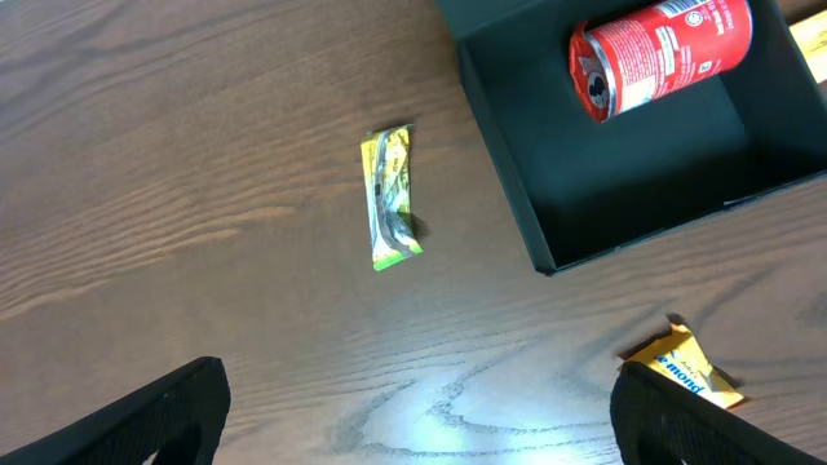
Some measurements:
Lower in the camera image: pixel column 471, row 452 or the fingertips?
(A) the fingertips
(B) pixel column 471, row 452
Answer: B
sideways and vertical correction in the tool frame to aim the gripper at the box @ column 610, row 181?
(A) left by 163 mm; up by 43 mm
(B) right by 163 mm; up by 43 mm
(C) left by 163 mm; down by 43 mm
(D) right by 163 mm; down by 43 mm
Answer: D
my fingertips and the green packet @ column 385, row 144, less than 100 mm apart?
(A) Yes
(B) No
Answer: B
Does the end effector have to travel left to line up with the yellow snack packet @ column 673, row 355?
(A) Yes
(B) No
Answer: B
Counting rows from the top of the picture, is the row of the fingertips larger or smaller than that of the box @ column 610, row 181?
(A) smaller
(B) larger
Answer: B
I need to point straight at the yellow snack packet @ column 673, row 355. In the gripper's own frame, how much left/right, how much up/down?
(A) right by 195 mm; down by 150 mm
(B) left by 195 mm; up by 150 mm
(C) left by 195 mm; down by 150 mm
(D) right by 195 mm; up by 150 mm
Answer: A
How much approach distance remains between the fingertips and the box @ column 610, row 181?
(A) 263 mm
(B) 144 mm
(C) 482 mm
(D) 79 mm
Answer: A
